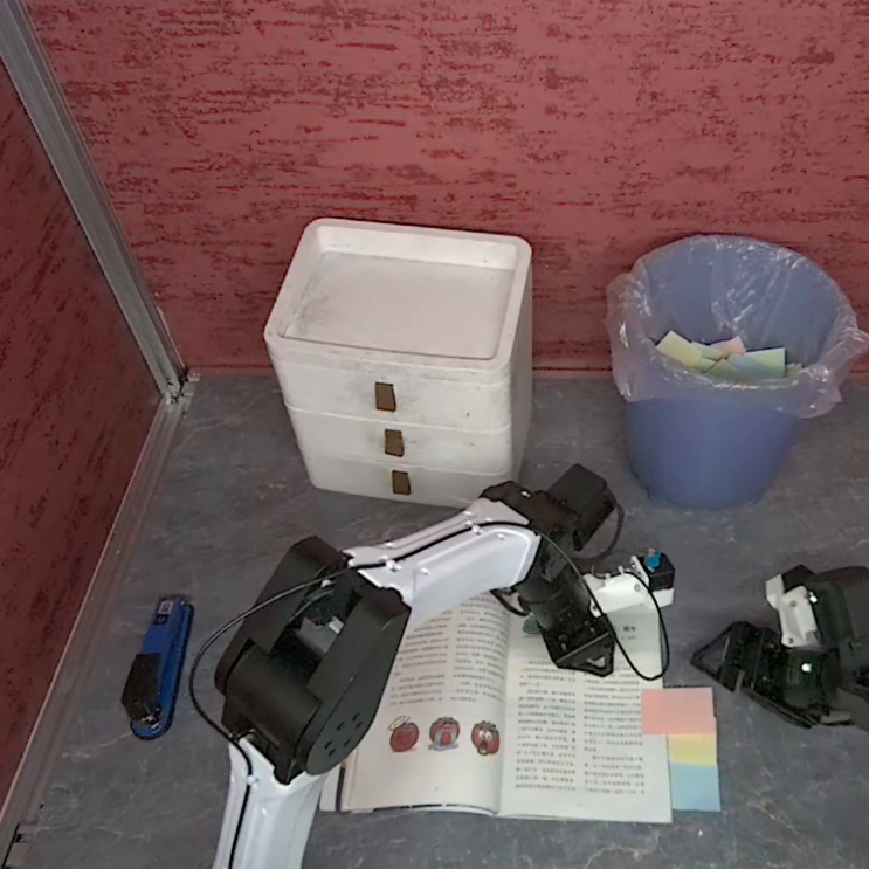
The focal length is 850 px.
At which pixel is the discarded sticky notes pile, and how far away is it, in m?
(726, 356), 1.061 m
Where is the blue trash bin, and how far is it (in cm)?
(710, 443), 98.3 cm
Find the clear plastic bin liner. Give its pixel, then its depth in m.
(709, 318), 1.063 m
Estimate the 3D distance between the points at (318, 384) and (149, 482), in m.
0.368
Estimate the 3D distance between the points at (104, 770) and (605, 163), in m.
0.862
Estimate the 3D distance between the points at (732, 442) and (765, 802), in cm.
39.0
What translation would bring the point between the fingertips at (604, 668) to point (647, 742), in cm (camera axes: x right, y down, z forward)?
4.3, 7.1, -2.3
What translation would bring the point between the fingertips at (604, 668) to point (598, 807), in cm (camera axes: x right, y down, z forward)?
-1.0, 12.7, -5.5
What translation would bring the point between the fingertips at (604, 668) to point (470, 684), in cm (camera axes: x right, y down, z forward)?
-14.1, 1.1, -2.5
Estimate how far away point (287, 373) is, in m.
0.944
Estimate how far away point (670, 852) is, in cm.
82.9
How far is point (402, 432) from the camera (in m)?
0.985
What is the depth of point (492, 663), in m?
0.910
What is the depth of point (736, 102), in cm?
94.1
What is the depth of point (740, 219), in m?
1.064
